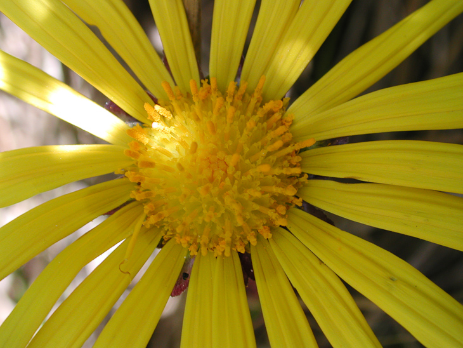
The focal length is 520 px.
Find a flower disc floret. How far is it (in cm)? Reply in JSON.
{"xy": [215, 166], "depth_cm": 4.5}
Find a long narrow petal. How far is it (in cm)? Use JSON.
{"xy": [94, 296], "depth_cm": 4.4}
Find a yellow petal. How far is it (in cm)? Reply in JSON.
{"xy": [230, 306], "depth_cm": 4.4}
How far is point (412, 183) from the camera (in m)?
0.042
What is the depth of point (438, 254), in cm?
5.9
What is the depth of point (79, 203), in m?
0.046
